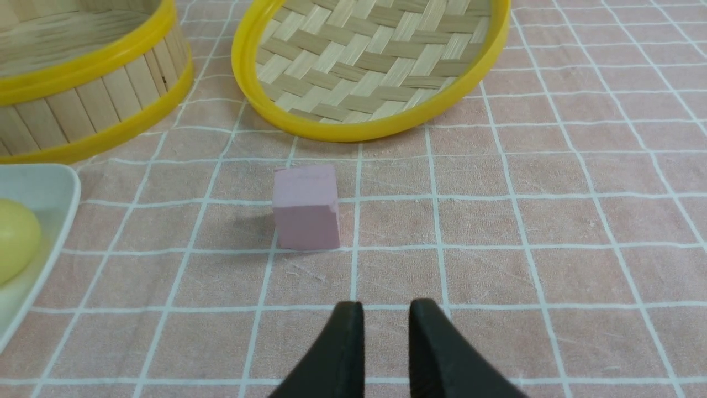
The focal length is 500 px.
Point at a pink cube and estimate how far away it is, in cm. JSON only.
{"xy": [305, 195], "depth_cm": 26.8}
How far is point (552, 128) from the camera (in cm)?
36.0
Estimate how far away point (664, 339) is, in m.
0.235
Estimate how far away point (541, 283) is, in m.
0.262
